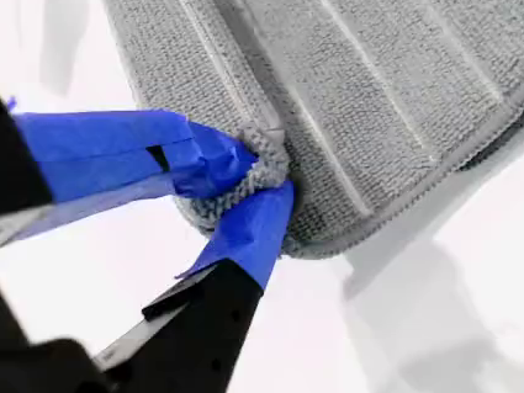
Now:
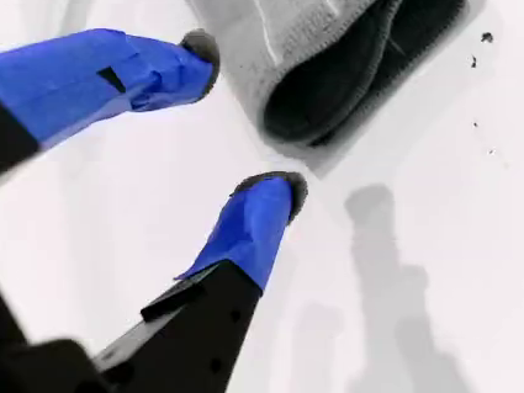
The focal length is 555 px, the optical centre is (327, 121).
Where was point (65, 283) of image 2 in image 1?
[123, 276]
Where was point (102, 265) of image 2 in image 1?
[164, 261]
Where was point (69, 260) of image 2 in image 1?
[122, 251]
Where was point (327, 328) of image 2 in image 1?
[468, 362]
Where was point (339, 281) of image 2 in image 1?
[479, 310]
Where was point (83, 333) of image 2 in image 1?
hidden
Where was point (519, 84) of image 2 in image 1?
out of view
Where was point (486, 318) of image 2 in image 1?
out of view
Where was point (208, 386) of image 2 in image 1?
on the gripper
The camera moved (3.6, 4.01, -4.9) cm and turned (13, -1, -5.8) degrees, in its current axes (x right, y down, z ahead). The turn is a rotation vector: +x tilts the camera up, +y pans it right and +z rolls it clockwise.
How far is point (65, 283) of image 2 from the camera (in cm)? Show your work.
In image 1: (123, 276)
Lens distortion: small
Without the rotation = (123, 276) rotated by (-13, 1, 5.8) degrees = (93, 398)
Shift in y = 398 − 283 = 115 px
Pixels from centre = 398 − 121 = 277 px
Depth = (focal length × move down − pixels from centre × move ahead) / shift = (555 × 4.01 − 277 × (-4.9)) / 115 = (2225.55 − (-1357.3)) / 115 = 3582.85 / 115 = 31.2 cm
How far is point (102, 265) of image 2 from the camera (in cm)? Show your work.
In image 1: (164, 261)
Lens distortion: small
Without the rotation = (164, 261) rotated by (-13, 1, 5.8) degrees = (140, 385)
Shift in y = 385 − 265 = 120 px
Pixels from centre = 385 − 121 = 264 px
Depth = (focal length × move down − pixels from centre × move ahead) / shift = (555 × 4.01 − 264 × (-4.9)) / 120 = (2225.55 − (-1293.6)) / 120 = 3519.15 / 120 = 29.3 cm
